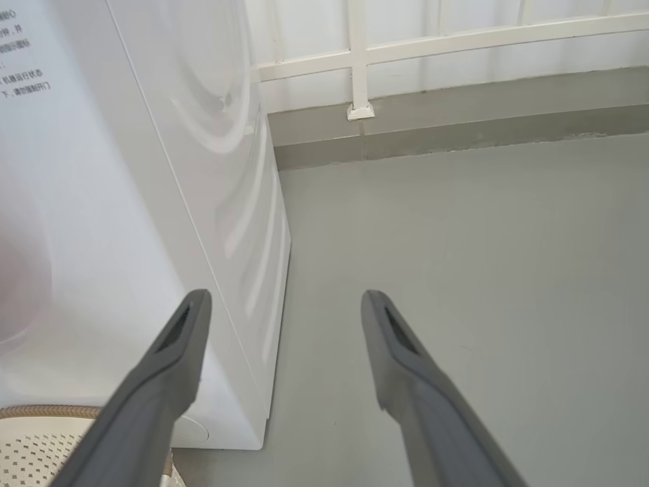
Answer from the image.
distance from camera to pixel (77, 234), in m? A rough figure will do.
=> 0.24
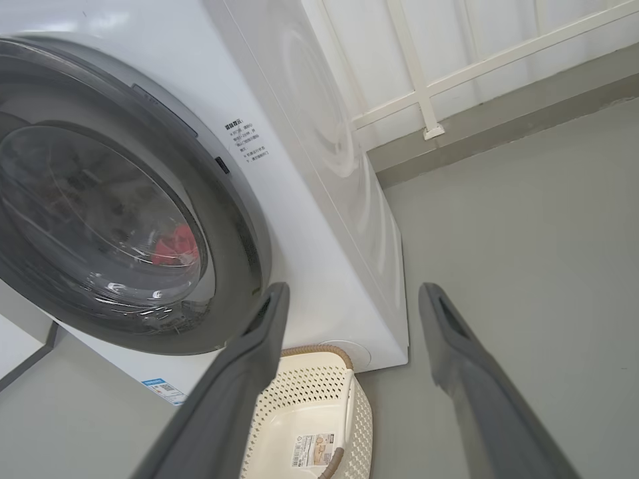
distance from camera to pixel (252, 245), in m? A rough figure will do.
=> 0.42
